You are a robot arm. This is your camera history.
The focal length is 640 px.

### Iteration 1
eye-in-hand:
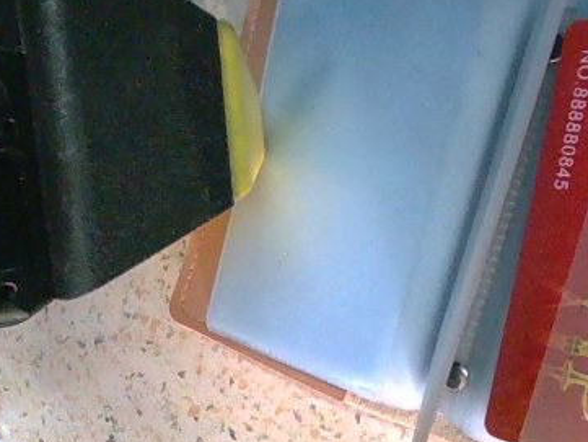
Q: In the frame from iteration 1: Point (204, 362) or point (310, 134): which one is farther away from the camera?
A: point (204, 362)

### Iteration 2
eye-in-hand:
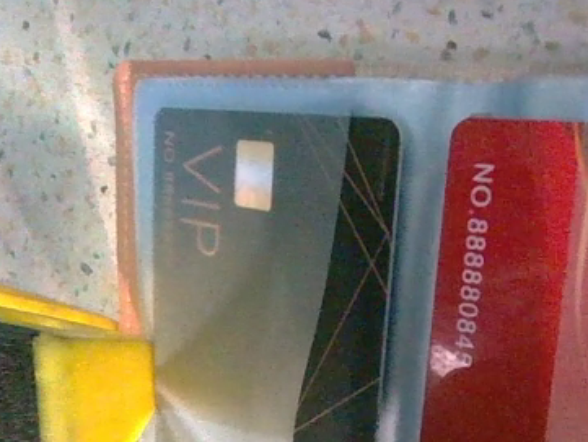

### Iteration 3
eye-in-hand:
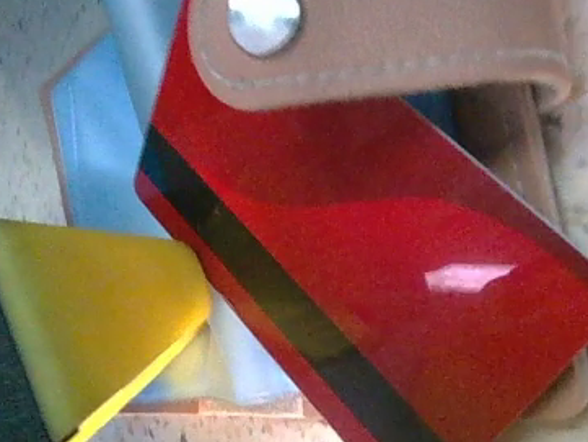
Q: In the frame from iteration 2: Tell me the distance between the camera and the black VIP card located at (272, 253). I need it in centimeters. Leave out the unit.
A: 10.5
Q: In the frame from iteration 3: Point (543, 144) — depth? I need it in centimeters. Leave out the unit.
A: 8.6
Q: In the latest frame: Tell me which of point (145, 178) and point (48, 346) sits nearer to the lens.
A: point (48, 346)
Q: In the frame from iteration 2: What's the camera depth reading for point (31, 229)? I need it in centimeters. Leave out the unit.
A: 17.1
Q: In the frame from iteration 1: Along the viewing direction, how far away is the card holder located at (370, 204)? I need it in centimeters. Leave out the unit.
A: 14.5
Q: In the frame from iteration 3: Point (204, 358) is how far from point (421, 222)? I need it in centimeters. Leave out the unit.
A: 6.6
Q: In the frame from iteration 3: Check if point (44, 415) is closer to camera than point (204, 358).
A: Yes.
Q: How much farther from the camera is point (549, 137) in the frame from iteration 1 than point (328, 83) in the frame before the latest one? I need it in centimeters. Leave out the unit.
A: 2.3
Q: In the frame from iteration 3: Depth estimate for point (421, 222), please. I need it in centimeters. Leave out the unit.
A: 8.6
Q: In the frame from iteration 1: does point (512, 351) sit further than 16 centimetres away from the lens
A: No.
